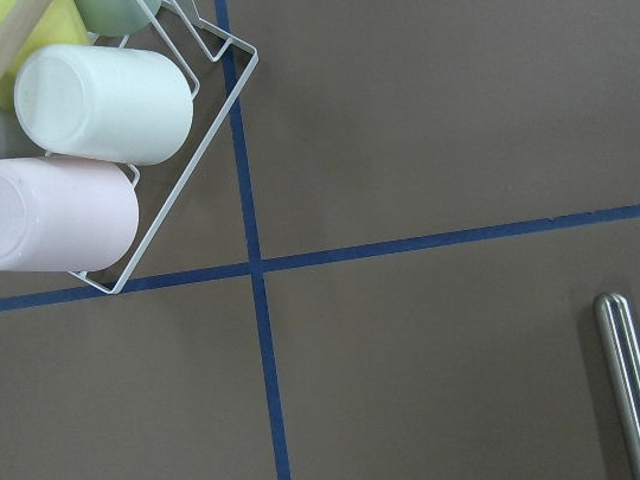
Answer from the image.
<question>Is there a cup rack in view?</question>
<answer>Yes</answer>
